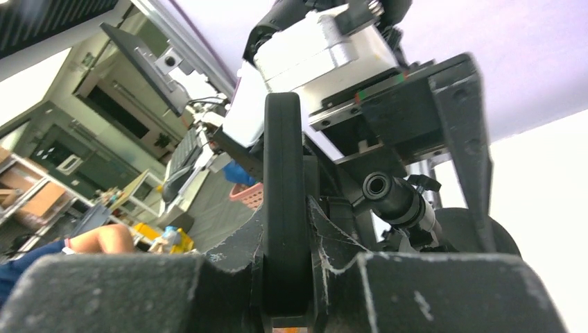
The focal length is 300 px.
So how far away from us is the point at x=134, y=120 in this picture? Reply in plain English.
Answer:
The point at x=134, y=120 is at a depth of 4.979 meters.
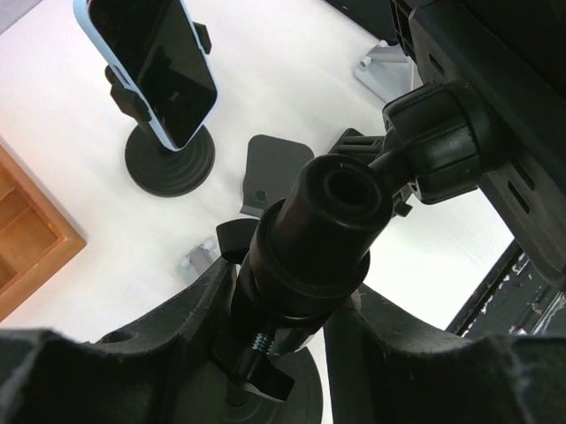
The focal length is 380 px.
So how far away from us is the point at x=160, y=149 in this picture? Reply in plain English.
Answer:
The point at x=160, y=149 is at a depth of 0.470 meters.
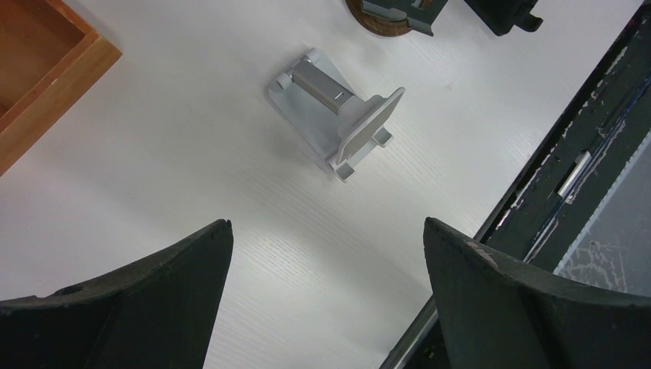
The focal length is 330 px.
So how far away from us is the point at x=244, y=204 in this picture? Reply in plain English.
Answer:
The point at x=244, y=204 is at a depth of 0.307 meters.
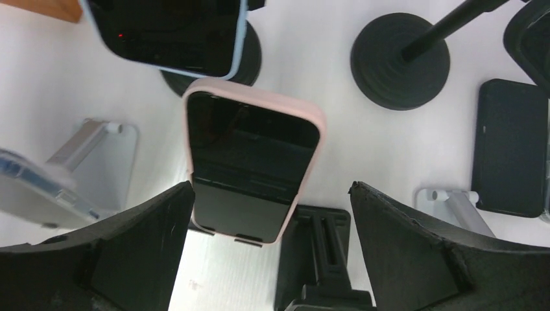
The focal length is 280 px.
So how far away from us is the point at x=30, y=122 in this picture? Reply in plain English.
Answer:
The point at x=30, y=122 is at a depth of 0.289 meters.
